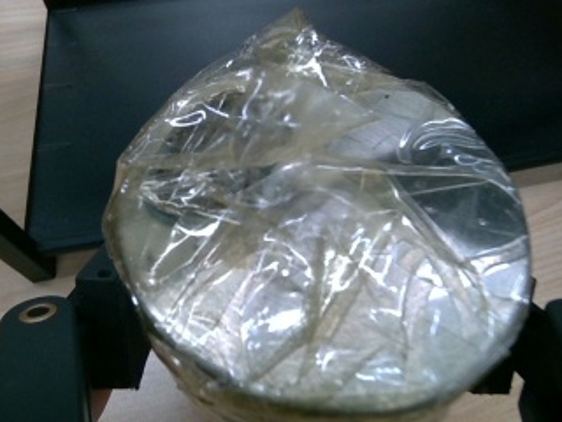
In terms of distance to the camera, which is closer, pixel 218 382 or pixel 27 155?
pixel 218 382

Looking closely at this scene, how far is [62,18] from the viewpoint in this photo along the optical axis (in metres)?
0.241

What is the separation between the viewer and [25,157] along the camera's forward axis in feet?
0.645

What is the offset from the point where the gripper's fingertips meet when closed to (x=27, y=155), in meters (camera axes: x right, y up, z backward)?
(-0.139, 0.038, -0.083)

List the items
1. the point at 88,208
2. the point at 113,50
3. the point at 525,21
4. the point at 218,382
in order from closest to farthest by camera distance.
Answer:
the point at 218,382 → the point at 88,208 → the point at 113,50 → the point at 525,21

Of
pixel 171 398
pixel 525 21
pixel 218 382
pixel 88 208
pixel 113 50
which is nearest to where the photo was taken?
pixel 218 382

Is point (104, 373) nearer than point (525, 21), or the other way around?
point (104, 373)

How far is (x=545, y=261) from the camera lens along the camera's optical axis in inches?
7.46

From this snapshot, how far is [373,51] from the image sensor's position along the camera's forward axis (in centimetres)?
24.5

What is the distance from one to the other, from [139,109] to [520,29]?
0.837 feet

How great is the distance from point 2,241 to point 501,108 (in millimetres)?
255

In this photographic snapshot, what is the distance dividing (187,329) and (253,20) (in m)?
0.240

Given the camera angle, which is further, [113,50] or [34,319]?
[113,50]

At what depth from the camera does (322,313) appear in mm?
66

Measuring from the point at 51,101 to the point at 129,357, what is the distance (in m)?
0.185

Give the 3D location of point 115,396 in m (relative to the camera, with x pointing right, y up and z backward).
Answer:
(-0.064, -0.072, -0.142)

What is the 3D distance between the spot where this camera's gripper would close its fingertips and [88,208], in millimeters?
103

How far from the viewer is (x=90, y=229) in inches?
6.36

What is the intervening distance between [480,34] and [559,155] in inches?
4.12

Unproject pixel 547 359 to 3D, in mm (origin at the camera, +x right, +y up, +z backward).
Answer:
(45, -25, -69)

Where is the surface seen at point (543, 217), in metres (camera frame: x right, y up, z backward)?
(0.132, -0.003, -0.203)

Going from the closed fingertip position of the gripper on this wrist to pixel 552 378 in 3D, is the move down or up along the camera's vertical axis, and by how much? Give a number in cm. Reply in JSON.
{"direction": "down", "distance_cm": 2.0}

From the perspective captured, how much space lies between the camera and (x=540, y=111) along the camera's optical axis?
0.744 feet

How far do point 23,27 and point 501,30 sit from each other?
1.083ft

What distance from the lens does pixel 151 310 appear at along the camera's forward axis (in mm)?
66

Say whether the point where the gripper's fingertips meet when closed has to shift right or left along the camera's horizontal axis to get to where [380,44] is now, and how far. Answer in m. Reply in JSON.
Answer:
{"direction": "right", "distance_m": 0.063}

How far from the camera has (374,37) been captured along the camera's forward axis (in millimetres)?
253
